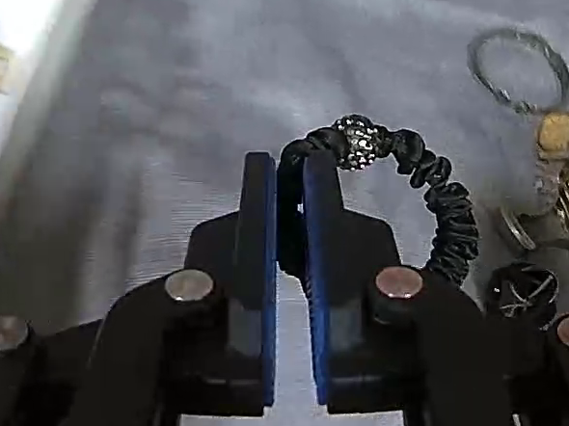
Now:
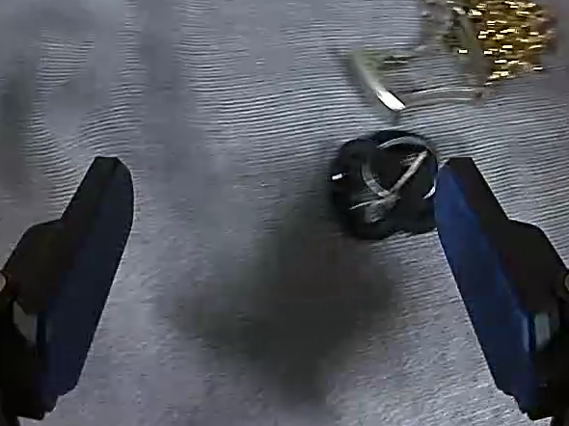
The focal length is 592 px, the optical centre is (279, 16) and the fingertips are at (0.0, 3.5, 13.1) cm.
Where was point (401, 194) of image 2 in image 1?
[533, 302]
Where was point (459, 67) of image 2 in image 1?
[562, 225]
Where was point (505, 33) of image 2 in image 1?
out of view
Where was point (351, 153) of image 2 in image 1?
[502, 274]
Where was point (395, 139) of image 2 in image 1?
[527, 269]
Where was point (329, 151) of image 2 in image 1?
[484, 274]
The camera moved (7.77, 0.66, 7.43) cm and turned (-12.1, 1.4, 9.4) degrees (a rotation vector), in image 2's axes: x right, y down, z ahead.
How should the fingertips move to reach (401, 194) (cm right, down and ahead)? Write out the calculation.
Same point in image 1: (533, 302)
Lens distortion: too large to triangulate
Depth by eye: about 14.7 cm
Right of the camera: about 3.2 cm
Down from the camera: about 4.6 cm
From the fingertips = (right, down, depth) - fingertips = (3.2, 4.6, 14.7) - (0.0, 3.5, 13.1) = (3.2, 1.1, 1.6) cm
Would the fingertips close on that exact spot? maybe
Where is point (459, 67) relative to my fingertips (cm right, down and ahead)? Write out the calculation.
Same point in image 1: (562, 225)
Lens distortion: too large to triangulate
Depth by eye: about 18.5 cm
Right of the camera: about 5.8 cm
Down from the camera: about 1.7 cm
From the fingertips = (right, down, depth) - fingertips = (5.8, 1.7, 18.5) - (0.0, 3.5, 13.1) = (5.8, -1.8, 5.4) cm
Would the fingertips close on that exact spot? no
